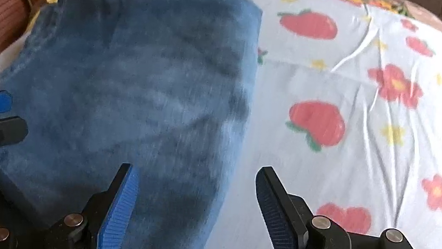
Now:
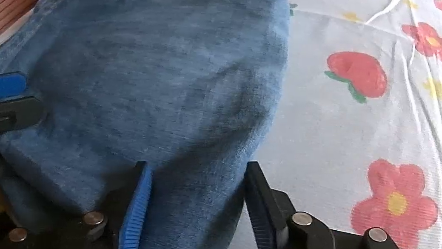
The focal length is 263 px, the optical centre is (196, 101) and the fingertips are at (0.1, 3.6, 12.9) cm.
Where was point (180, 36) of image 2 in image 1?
[158, 89]
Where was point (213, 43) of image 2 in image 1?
[186, 98]
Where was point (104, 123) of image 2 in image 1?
[90, 161]
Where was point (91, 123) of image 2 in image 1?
[78, 160]
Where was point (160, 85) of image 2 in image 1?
[140, 134]
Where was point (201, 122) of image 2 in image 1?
[174, 165]
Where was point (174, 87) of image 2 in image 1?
[152, 136]
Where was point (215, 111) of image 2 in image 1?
[185, 157]
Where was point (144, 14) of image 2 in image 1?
[126, 63]
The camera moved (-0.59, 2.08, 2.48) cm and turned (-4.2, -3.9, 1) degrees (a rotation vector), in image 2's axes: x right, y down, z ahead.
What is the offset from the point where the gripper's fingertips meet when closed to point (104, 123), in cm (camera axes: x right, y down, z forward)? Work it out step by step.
In image 1: (90, 161)
Lens distortion: too large to triangulate
Depth by eye: about 13.6 cm
Right of the camera: about -5.0 cm
Down from the camera: about 1.2 cm
Offset = (right, down, depth) - fingertips = (-5.0, 1.2, 13.6) - (0.1, 3.6, 12.9) = (-5.1, -2.4, 0.7) cm
Would closing now pinch that exact spot? no
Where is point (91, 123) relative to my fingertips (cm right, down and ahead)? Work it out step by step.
In image 1: (78, 160)
Lens distortion: too large to triangulate
Depth by eye: about 13.7 cm
Right of the camera: about -5.8 cm
Down from the camera: about 1.2 cm
Offset = (right, down, depth) - fingertips = (-5.8, 1.2, 13.7) - (0.1, 3.6, 12.9) = (-5.9, -2.4, 0.8) cm
Would closing now pinch that exact spot? no
